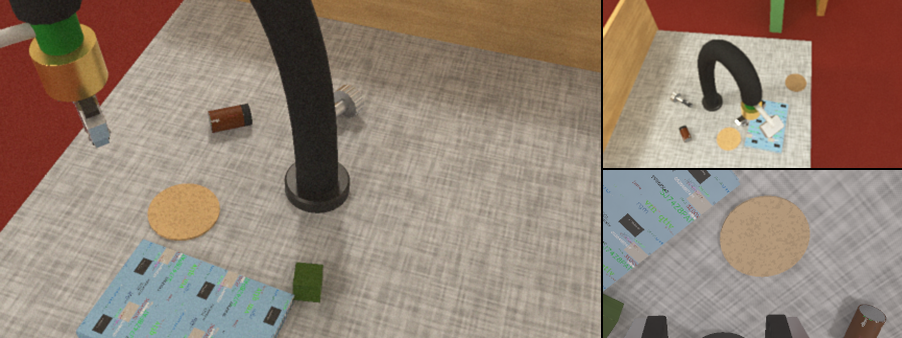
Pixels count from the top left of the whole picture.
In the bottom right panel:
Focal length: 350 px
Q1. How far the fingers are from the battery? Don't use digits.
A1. three hundred thirty-six millimetres

